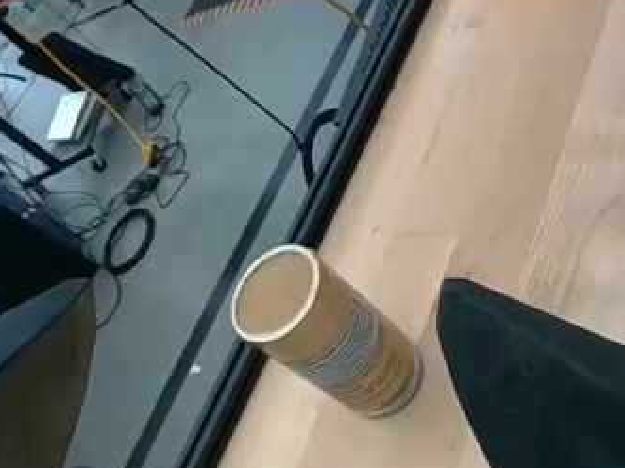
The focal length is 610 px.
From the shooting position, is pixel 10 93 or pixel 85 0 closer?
pixel 10 93

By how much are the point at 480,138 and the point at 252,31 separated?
8.141 ft

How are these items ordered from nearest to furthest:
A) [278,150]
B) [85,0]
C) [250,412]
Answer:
[250,412] < [278,150] < [85,0]

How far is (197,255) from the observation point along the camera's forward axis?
205.3 centimetres

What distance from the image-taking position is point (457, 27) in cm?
54.0

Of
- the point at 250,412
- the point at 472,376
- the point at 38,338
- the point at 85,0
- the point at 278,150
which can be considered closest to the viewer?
the point at 38,338

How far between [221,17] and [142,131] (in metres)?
0.73

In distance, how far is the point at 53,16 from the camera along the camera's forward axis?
4574 mm

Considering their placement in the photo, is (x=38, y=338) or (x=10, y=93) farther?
(x=10, y=93)

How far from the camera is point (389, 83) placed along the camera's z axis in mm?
545

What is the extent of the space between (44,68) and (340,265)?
116.41 inches

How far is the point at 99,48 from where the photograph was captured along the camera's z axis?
3973mm

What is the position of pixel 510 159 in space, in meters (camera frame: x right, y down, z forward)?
(0.129, -0.050, 0.433)

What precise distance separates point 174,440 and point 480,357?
1693mm

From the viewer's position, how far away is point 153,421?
1742 millimetres

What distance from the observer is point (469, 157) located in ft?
1.49

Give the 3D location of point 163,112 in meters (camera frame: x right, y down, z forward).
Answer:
(-0.714, -0.582, 2.834)

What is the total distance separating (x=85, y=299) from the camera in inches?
3.85

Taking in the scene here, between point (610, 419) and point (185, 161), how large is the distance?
8.043ft

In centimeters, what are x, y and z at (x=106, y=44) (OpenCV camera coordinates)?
(-139.4, -129.1, 394.2)

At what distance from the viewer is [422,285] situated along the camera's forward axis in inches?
16.47

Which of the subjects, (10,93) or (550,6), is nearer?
(550,6)

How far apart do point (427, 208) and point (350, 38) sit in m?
1.90
